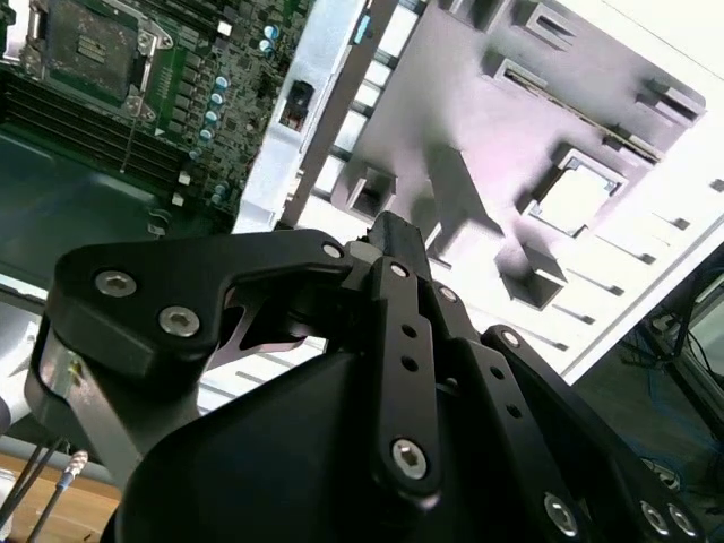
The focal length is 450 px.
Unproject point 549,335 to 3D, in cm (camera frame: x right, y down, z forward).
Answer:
(19.3, 6.8, 45.7)

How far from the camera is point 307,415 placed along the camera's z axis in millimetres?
71

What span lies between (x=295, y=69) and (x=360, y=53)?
156mm

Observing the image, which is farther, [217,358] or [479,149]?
[479,149]

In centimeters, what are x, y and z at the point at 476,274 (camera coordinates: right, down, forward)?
(10.9, 0.5, 41.8)

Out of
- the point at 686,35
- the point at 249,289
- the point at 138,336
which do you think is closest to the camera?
the point at 138,336

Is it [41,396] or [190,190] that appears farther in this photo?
[190,190]

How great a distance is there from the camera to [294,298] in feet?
0.36

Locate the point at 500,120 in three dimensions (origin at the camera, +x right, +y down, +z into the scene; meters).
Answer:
(0.107, -0.113, 0.341)

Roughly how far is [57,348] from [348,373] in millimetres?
50

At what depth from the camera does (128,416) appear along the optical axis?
0.07m

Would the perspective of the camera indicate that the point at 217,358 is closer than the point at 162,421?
No

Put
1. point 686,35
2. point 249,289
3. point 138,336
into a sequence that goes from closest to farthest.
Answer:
1. point 138,336
2. point 249,289
3. point 686,35

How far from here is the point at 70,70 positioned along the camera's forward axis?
31.8 centimetres

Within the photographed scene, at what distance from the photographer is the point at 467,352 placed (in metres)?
0.10

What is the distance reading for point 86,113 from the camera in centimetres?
33.6

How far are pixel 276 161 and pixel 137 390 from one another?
14.2 centimetres

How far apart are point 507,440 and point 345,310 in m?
0.05

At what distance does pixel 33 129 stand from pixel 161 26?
0.14 meters

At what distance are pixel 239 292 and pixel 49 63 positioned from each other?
0.33 metres

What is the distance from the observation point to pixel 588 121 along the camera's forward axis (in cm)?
33.4

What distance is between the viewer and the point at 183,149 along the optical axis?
34.9cm

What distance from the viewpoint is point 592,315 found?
0.44 m
